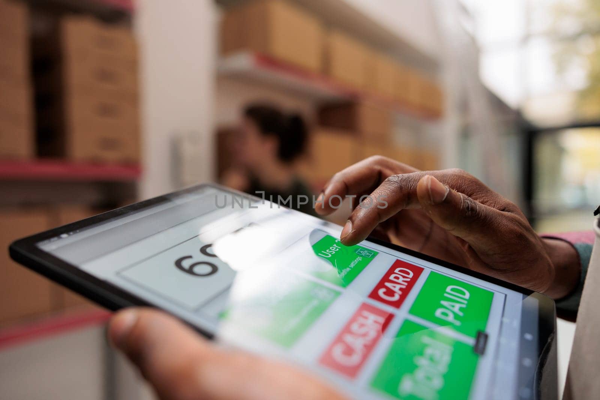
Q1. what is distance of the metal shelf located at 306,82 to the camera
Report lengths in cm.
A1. 247.8 cm

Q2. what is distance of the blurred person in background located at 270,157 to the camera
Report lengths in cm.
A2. 223.8 cm

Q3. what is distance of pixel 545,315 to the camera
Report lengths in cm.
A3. 61.7 cm

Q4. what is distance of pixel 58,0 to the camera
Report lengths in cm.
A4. 162.0 cm

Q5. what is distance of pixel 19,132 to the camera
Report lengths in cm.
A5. 137.1 cm

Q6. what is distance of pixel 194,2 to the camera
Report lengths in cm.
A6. 192.8 cm

